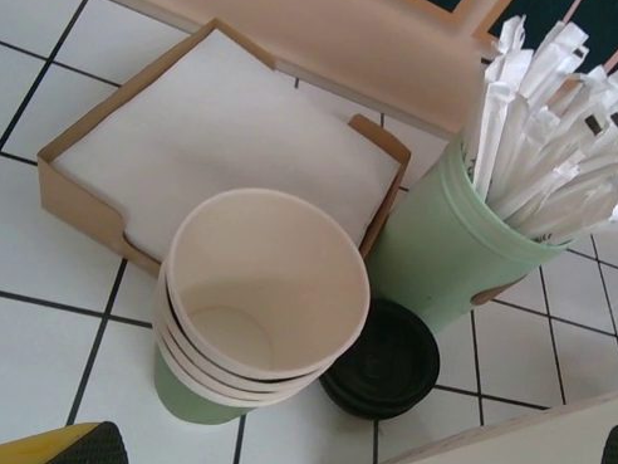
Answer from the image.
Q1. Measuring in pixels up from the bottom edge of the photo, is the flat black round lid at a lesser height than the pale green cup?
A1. Yes

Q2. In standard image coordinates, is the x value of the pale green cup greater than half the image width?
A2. Yes

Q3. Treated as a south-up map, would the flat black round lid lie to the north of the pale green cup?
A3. Yes

